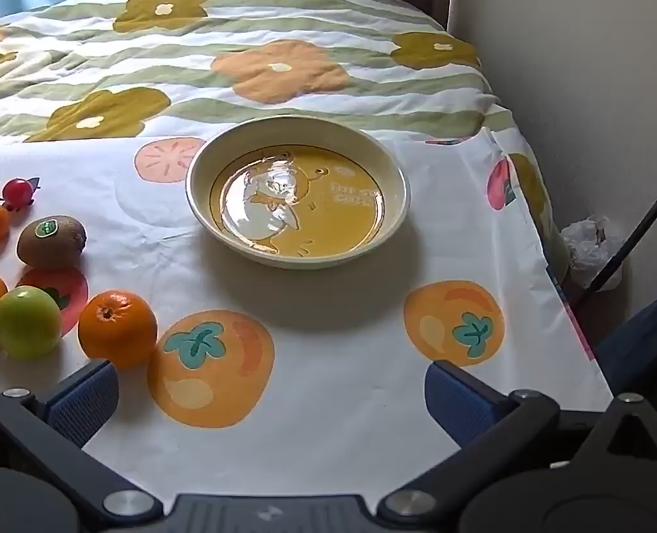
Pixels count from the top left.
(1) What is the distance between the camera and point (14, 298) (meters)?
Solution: 0.289 m
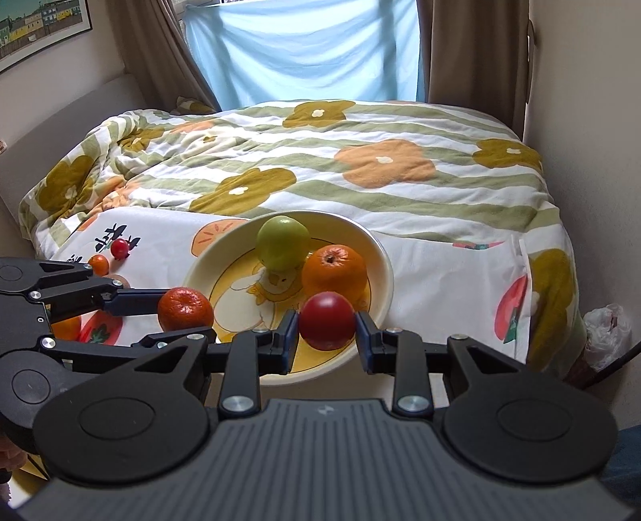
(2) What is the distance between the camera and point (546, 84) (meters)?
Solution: 0.758 m
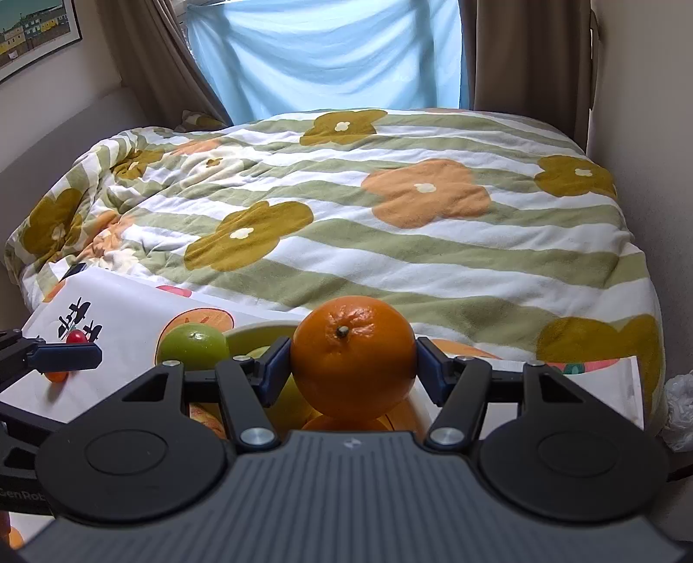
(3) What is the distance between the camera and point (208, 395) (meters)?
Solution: 0.083 m
